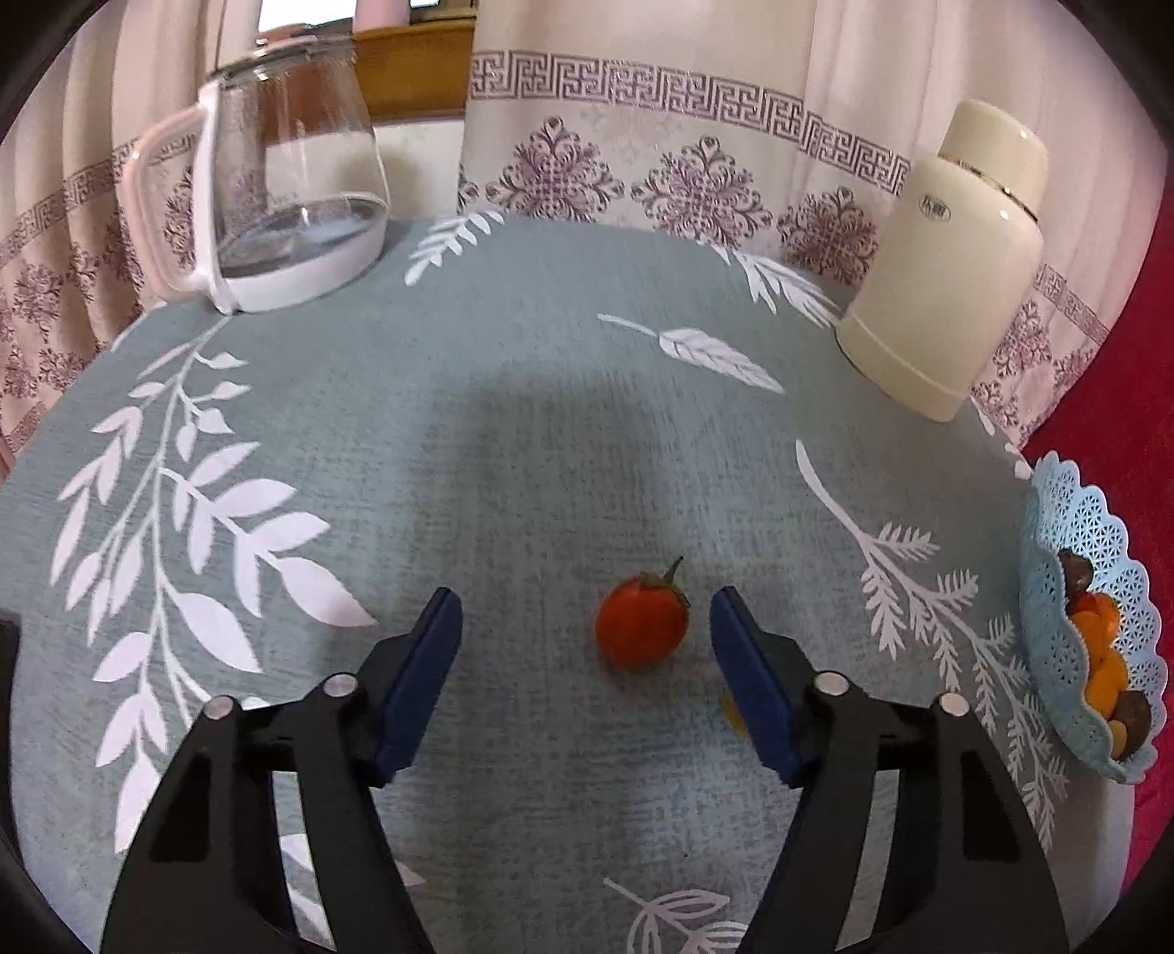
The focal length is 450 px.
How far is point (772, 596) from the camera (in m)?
0.149
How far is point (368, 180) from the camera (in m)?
0.296
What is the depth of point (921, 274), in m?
0.217
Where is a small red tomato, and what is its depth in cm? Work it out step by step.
Position in the image: (642, 621)
Endpoints: (596, 641), (689, 601)
Apparent span = sqrt((689 - 596)**2 + (641 - 601)**2) = 101 px
Real span ~ 2.8 cm
Depth = focal length * real span / apparent span = 450 * 2.8 / 101 = 12.5 cm
